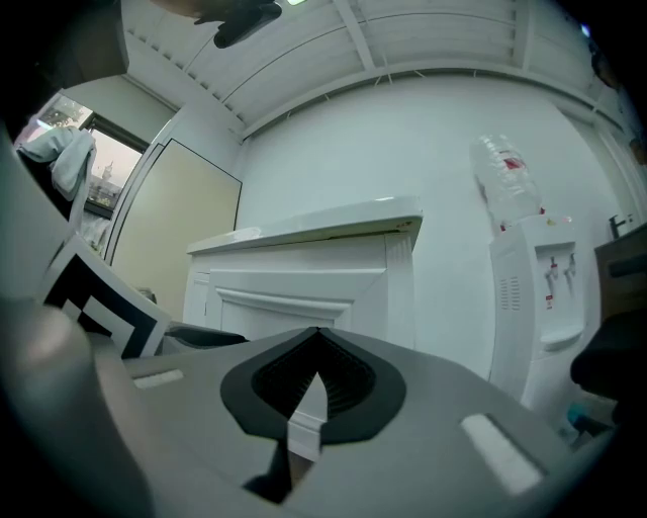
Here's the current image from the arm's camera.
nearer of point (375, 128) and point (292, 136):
point (375, 128)
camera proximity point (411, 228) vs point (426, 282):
point (411, 228)
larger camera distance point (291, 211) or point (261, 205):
point (261, 205)
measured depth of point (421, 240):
0.656 m
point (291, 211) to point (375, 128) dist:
0.912 m
